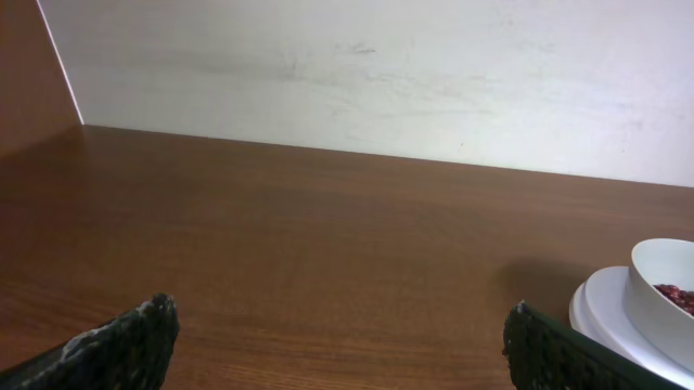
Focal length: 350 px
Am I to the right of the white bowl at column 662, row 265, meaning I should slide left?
No.
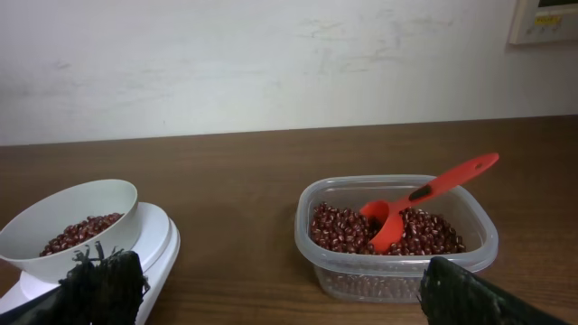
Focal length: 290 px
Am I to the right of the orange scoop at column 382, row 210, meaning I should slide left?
No.
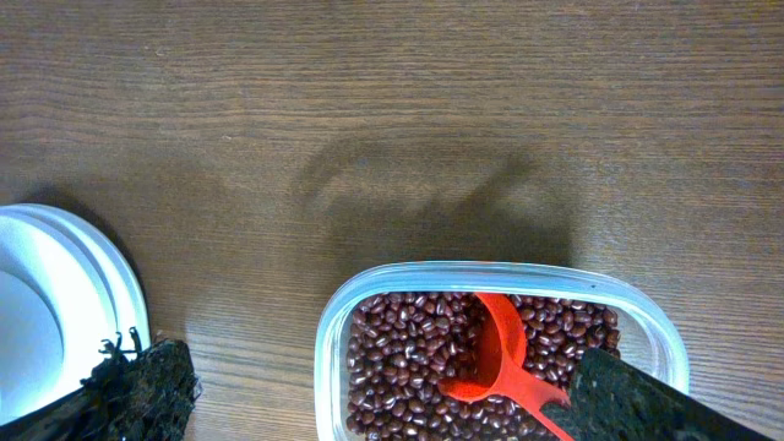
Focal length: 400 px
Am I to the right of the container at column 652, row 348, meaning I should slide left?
No.
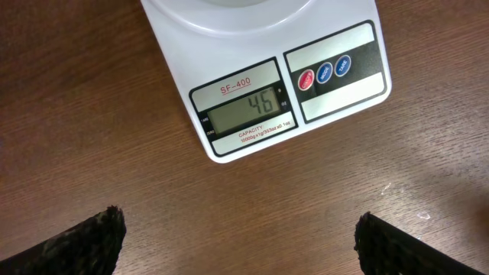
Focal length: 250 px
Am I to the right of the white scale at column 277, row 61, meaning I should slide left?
No.
